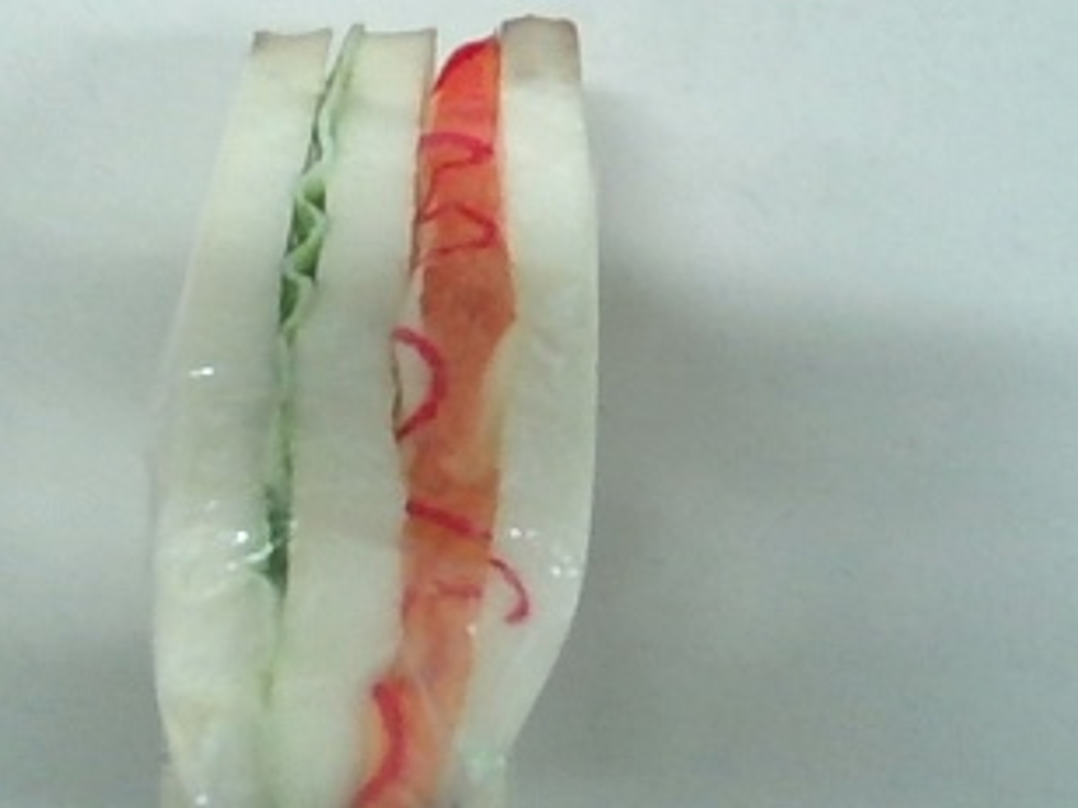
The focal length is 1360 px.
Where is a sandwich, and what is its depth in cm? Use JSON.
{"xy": [372, 505], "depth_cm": 15.0}
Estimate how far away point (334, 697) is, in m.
0.140
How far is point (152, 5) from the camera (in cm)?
22.9
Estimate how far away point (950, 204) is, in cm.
24.2
